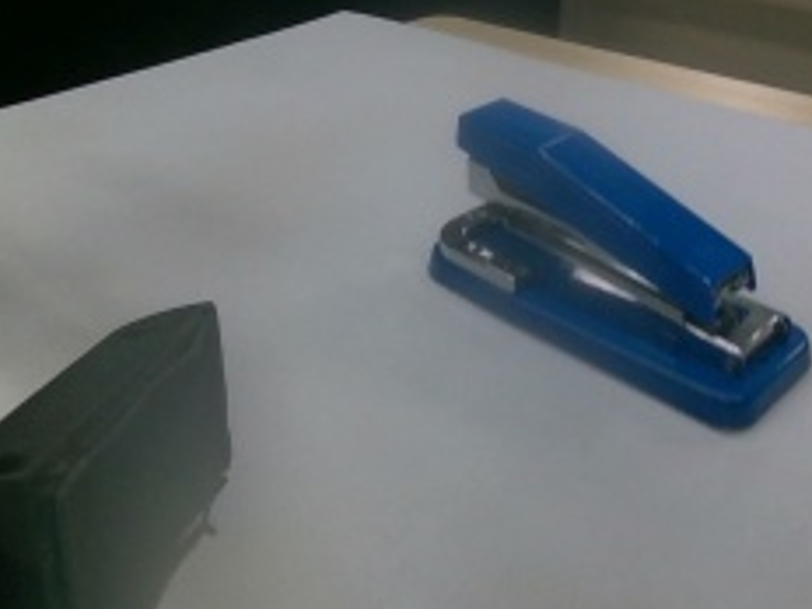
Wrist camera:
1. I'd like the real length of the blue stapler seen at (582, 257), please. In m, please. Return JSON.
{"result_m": 0.129}
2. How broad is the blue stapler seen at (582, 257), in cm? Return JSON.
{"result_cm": 5.7}
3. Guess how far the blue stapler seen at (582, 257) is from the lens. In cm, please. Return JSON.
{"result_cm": 24.9}
